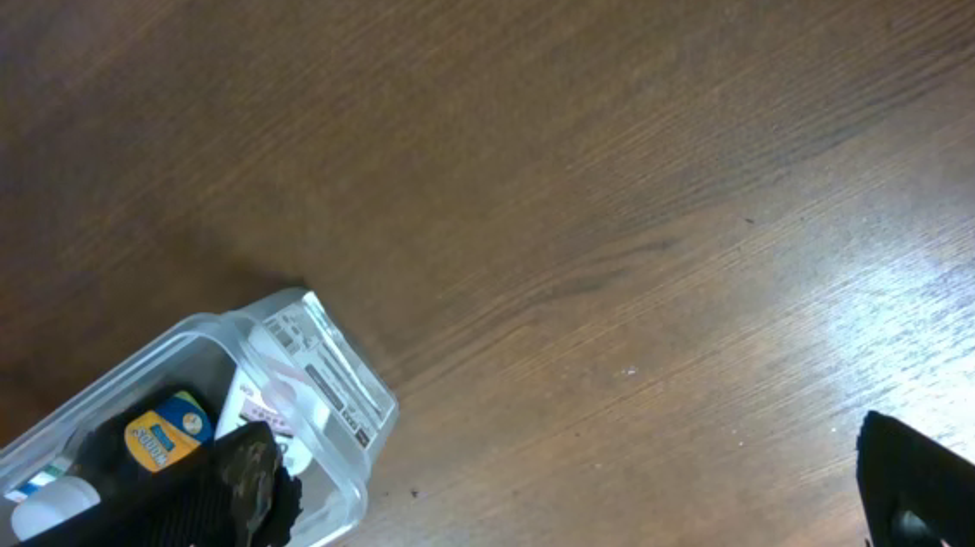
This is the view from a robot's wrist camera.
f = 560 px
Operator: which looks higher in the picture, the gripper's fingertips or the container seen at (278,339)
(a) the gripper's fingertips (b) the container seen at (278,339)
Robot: (b)
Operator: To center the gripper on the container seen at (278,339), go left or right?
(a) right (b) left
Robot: (b)
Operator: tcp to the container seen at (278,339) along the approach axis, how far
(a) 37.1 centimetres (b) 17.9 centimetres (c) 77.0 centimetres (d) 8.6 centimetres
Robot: (b)
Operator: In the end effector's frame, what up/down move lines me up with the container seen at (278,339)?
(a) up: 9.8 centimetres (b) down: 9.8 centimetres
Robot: (b)
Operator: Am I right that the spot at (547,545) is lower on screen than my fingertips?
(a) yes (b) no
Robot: (a)
